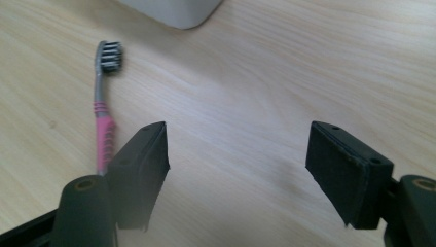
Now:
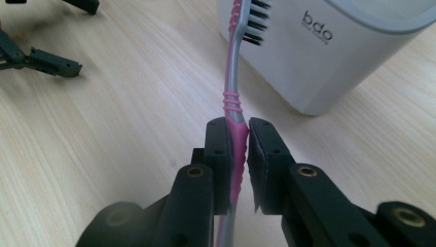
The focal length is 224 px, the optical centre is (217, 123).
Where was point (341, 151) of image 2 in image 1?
[231, 52]
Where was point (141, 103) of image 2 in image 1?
[9, 77]
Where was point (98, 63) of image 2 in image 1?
out of view
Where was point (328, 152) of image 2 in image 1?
[217, 58]
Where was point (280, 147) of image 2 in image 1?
on the gripper
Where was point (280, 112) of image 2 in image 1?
[160, 37]
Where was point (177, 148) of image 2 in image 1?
[54, 108]
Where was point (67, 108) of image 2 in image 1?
out of view
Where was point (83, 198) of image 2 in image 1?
out of view
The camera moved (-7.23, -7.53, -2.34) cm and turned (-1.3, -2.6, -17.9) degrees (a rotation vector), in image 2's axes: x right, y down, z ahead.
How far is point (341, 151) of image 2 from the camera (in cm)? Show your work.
Match in image 1: (231, 52)
Lens distortion: small
With the camera's turn undone = (231, 52) rotated by (1.3, 2.6, 17.9) degrees = (263, 55)
Parallax in y = 55 - 151 = -96 px
Pixels from centre = 55 - 123 = -68 px
Depth = (focal length * move down - pixels from centre * move ahead) / parallax = (224 * (-7.53) - (-68) * (-2.34)) / (-96) = (-1686.72 - 159.12) / (-96) = -1845.84 / (-96) = 19.2 cm
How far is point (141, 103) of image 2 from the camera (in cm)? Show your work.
Match in image 1: (9, 77)
Lens distortion: small
With the camera's turn undone = (9, 77) rotated by (1.3, 2.6, 17.9) degrees = (49, 15)
Parallax in x = 49 - 141 = -92 px
Pixels from centre = 49 - 217 = -168 px
Depth = (focal length * move right - pixels from centre * move ahead) / parallax = (224 * (-7.23) - (-168) * (-2.34)) / (-92) = (-1619.52 - 393.12) / (-92) = -2012.64 / (-92) = 21.9 cm
